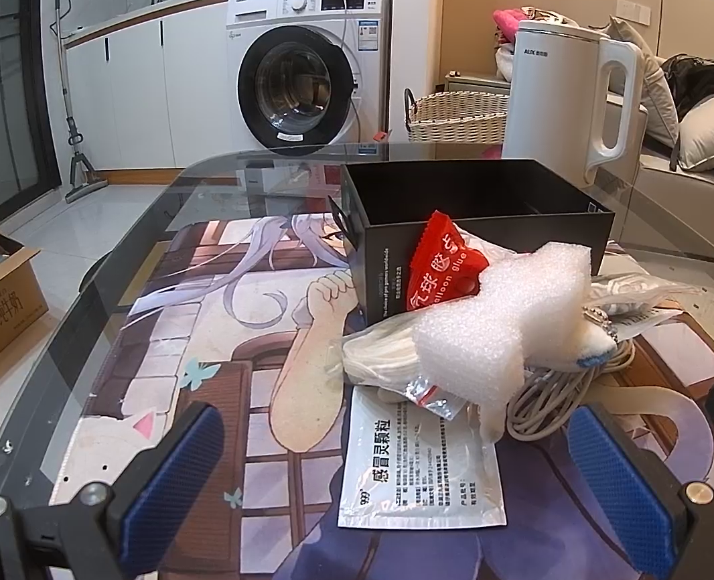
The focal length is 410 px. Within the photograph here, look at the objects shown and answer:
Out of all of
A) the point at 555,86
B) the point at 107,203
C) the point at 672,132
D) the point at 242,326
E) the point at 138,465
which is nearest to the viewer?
the point at 138,465

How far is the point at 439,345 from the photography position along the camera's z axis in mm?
130

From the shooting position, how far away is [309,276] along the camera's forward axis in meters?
0.319

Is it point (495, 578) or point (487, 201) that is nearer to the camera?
point (495, 578)

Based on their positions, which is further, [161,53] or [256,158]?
[161,53]

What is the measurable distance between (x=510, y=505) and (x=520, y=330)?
0.290ft

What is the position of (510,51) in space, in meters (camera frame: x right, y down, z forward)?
(0.576, -0.930, 1.324)

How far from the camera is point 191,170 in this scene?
0.601m

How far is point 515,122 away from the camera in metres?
0.507

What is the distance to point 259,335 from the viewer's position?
26.4cm

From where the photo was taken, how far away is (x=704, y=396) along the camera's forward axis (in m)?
0.189

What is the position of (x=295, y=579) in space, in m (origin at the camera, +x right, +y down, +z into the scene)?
(-0.028, 0.116, 0.135)

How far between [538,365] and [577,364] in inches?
0.69

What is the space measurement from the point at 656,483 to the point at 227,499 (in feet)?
0.560

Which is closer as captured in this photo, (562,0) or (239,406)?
(239,406)

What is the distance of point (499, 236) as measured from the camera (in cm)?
23.4

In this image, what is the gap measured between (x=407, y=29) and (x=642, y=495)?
57.43 inches

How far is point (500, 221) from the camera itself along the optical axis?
0.228m

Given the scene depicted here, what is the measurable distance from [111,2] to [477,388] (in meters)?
2.801

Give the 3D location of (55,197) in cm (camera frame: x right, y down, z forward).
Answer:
(-170.0, -49.8, 180.8)

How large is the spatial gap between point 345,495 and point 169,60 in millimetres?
1911

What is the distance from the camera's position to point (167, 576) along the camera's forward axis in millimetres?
131

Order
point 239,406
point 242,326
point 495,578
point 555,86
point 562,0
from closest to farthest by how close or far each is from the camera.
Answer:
1. point 495,578
2. point 239,406
3. point 242,326
4. point 555,86
5. point 562,0
